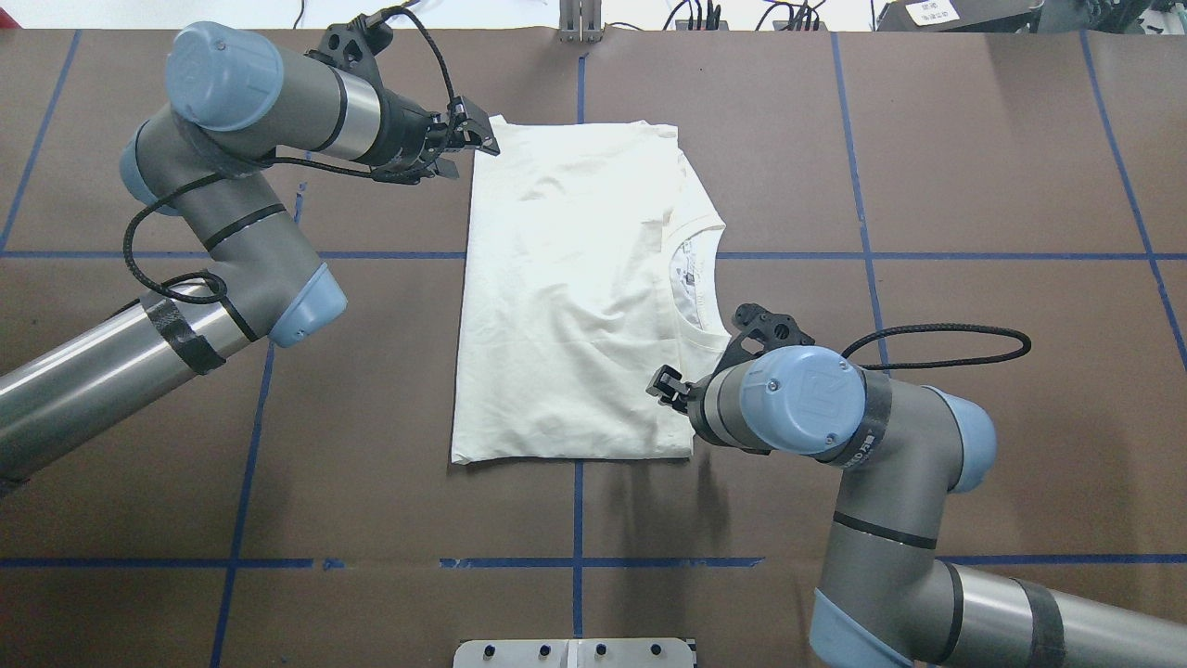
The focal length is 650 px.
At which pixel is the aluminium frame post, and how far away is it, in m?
(580, 20), 0.990 m
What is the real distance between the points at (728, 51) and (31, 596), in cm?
116.7
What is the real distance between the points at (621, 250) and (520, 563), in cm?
42.3
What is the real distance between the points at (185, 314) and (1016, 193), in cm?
104.5
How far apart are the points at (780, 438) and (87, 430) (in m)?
0.534
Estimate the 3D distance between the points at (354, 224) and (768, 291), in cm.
58.0
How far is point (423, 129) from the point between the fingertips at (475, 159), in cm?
13.3
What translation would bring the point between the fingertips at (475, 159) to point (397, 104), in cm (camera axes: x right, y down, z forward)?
-4.4, -0.9, -15.6
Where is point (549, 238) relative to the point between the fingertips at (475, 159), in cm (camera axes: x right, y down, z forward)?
7.8, 7.6, 12.6
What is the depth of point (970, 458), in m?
0.480
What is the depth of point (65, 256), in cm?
89.1
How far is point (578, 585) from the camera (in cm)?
74.7
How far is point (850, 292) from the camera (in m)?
0.886
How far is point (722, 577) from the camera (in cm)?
75.6
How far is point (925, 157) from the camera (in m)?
0.965
